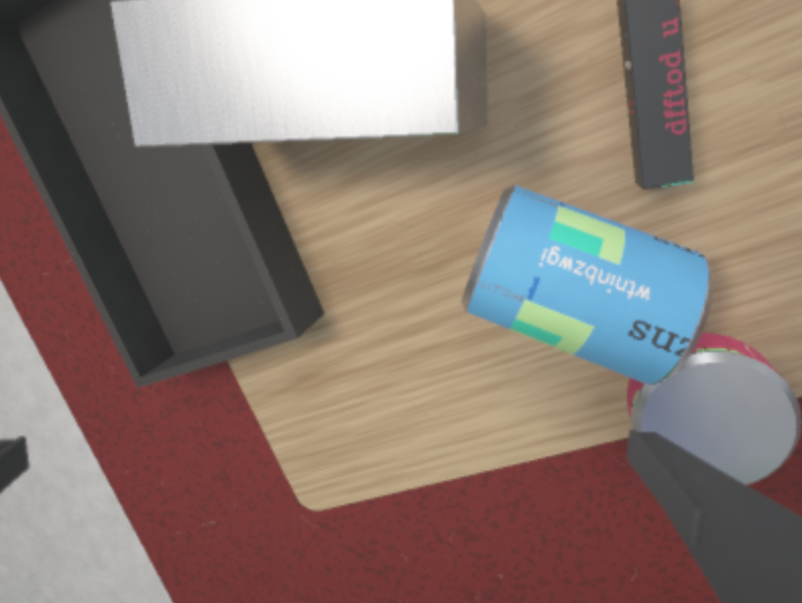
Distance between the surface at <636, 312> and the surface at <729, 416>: 99mm
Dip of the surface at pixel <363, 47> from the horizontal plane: 0°
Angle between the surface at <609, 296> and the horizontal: 14°
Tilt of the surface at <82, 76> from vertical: 90°
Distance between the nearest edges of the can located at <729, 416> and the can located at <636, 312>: 4mm
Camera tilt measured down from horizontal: 65°
